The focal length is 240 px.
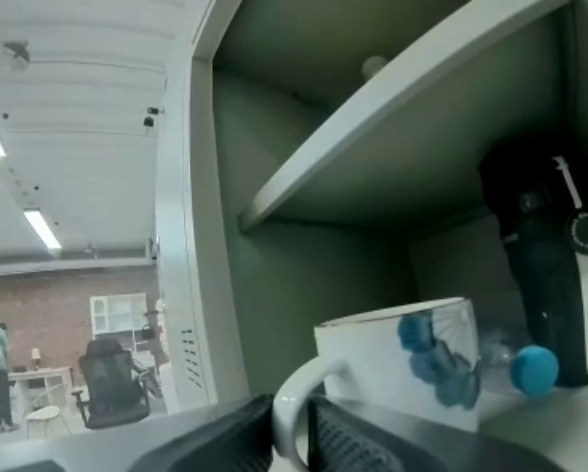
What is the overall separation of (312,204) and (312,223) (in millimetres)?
69

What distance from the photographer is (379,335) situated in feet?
0.31

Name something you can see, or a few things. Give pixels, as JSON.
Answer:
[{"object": "blue cap", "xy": [536, 370]}, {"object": "cup", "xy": [408, 354]}]

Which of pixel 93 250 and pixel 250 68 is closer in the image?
pixel 250 68

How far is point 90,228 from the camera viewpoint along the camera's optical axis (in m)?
3.20

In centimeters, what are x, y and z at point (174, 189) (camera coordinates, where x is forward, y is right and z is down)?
(26.7, -13.8, -5.7)

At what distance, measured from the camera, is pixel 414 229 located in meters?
0.41

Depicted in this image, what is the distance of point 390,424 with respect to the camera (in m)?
0.06

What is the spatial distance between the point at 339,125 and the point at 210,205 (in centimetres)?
12.8

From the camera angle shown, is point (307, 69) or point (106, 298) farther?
point (106, 298)

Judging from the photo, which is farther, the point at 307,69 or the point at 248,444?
the point at 307,69

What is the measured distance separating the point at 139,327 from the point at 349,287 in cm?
471.7

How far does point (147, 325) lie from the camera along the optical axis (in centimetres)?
380.9

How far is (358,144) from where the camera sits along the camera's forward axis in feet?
0.47

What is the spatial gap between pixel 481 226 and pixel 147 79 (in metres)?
2.24

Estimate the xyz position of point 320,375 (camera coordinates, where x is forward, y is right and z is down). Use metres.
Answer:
(0.095, 0.012, 0.061)

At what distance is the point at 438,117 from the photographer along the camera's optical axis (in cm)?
12.6

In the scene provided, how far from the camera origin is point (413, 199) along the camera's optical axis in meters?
0.26
